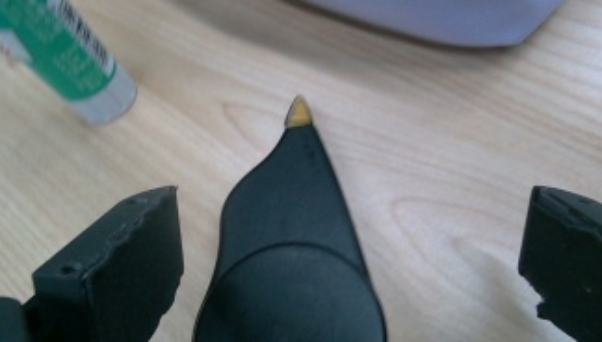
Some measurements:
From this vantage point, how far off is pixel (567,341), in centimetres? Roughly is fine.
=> About 10 centimetres
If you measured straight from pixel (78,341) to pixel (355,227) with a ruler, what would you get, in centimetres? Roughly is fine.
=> About 8 centimetres
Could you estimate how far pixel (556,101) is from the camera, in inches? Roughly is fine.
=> About 5 inches
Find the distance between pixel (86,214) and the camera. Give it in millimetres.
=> About 148 millimetres
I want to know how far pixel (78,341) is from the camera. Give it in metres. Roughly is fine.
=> About 0.06 metres
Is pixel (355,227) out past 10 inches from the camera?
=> No
